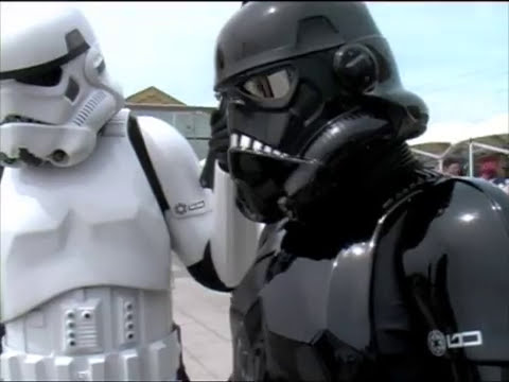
Input: Distance of the black glove at x=216, y=146 from the lens?
Output: roughly 6.1 ft
Input: I'm wondering how far point x=378, y=174 is from the helmet eye lens at x=269, y=85.
Output: roughly 0.7 ft
Input: Calculate the distance from the helmet ear piece at x=355, y=68 to the black glove at x=216, y=146.
Output: roughly 1.5 ft
Input: depth check: the helmet ear piece at x=355, y=68 vs the helmet vent grille at x=89, y=108, which is farther
Output: the helmet vent grille
Input: Of point x=9, y=119 and point x=378, y=174, which one is farther from the camera?
Output: point x=9, y=119
Input: How far is the helmet eye lens at x=269, y=85 from me, looking through this camera?
Output: roughly 4.9 ft
Input: Point x=298, y=262: less than 12 ft from camera?
Output: yes
